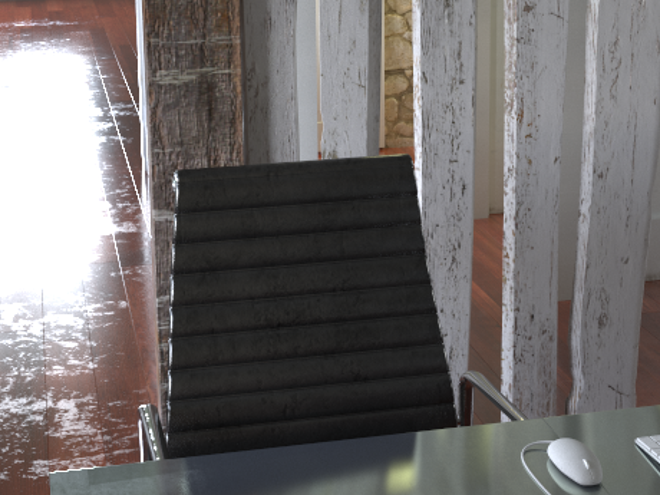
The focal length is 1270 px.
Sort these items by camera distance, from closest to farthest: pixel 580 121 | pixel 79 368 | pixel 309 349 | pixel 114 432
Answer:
pixel 309 349 < pixel 114 432 < pixel 79 368 < pixel 580 121

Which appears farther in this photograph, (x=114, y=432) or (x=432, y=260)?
(x=114, y=432)

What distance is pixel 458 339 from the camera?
8.92 feet

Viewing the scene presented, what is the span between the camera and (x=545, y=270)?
271 centimetres

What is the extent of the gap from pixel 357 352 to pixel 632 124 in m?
0.84

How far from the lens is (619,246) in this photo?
274cm

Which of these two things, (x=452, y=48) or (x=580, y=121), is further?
(x=580, y=121)

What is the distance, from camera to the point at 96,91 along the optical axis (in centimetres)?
768

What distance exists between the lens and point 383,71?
6146 mm

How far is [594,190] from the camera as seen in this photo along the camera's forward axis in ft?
8.80

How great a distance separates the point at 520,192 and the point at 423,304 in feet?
1.66

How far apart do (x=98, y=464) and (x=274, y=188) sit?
1.42 m

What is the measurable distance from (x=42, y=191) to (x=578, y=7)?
267cm

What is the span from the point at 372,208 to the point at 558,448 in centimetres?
58

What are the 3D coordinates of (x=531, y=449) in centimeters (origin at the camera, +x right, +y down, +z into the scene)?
(28, 28, 184)

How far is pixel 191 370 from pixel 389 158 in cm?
49

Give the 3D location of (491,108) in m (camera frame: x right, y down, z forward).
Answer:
(0.65, -0.56, 5.13)

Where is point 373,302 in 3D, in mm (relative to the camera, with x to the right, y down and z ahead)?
(74, 91, 2226)

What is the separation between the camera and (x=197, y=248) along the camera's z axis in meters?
2.15

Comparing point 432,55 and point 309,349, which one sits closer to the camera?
point 309,349

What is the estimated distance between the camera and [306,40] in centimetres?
271

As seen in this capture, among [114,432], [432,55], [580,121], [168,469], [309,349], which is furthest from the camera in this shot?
[580,121]

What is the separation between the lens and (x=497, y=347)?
4012mm
